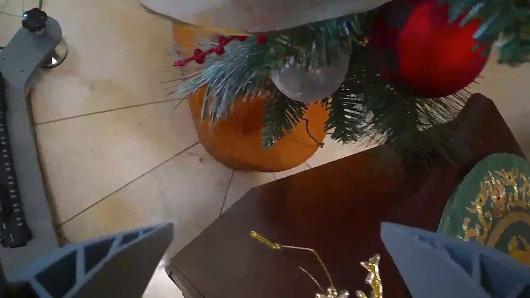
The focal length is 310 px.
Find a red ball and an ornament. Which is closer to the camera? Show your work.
Red ball: pixel (424, 53), depth ≈ 17.6 cm
Ornament: pixel (315, 83), depth ≈ 29.0 cm
Comparison: 17.6 < 29.0
Closer: red ball
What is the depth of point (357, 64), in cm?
30.5
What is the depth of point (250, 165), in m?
0.751
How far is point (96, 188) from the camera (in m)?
0.719
